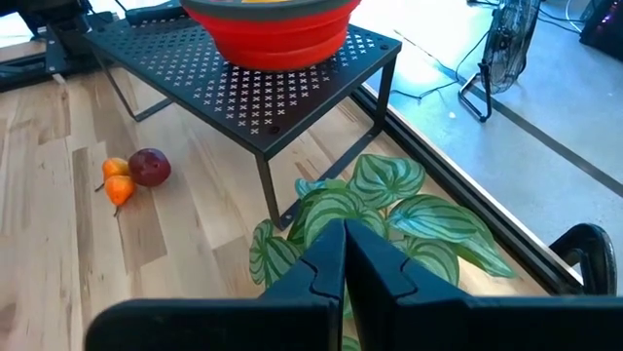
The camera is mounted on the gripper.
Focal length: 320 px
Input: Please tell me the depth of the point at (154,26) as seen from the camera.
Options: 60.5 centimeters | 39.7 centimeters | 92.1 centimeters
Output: 39.7 centimeters
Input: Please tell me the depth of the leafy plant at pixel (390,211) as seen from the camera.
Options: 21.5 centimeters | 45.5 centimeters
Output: 21.5 centimeters
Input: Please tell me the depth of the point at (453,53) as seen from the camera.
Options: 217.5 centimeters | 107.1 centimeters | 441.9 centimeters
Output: 217.5 centimeters
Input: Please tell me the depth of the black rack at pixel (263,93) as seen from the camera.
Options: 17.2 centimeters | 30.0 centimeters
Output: 30.0 centimeters
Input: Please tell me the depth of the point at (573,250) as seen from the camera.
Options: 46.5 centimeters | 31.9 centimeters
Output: 31.9 centimeters
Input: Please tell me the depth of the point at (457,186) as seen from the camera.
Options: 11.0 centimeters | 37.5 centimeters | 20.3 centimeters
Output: 37.5 centimeters
